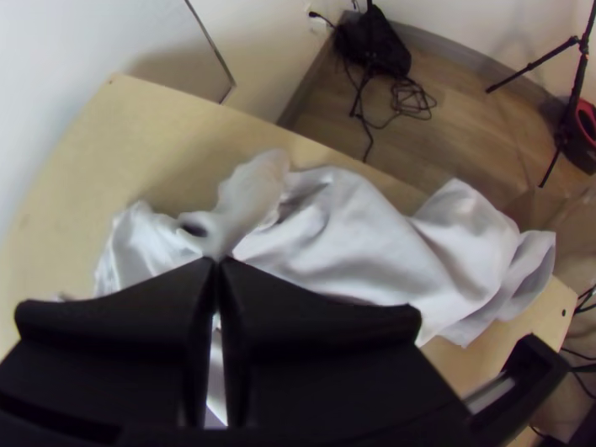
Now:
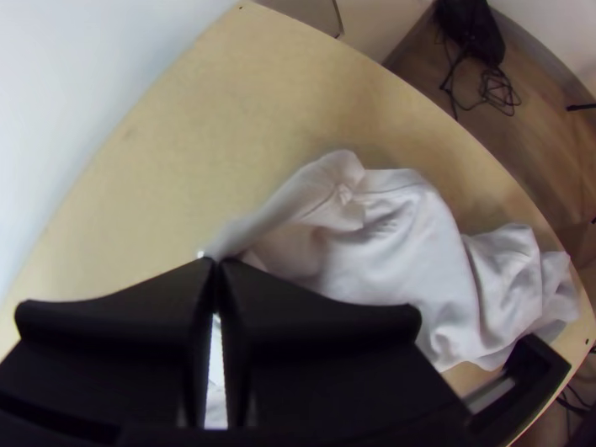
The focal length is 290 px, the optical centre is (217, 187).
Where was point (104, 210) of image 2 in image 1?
[13, 296]
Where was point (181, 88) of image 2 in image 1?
[62, 172]
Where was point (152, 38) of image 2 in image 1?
[36, 125]
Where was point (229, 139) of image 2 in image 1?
[99, 215]
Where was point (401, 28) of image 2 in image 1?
[299, 66]
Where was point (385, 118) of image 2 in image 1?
[239, 162]
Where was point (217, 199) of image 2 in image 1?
[94, 275]
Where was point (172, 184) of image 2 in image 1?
[59, 266]
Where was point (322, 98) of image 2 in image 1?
[176, 158]
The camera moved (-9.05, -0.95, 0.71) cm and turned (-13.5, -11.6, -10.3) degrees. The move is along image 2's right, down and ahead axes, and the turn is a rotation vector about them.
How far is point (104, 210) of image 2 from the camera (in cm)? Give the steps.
Match in image 1: (13, 296)
Lens distortion: too large to triangulate
Depth ≈ 45.3 cm
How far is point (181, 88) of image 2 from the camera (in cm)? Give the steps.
Match in image 1: (62, 172)
Lens distortion: too large to triangulate
Depth ≈ 43.3 cm
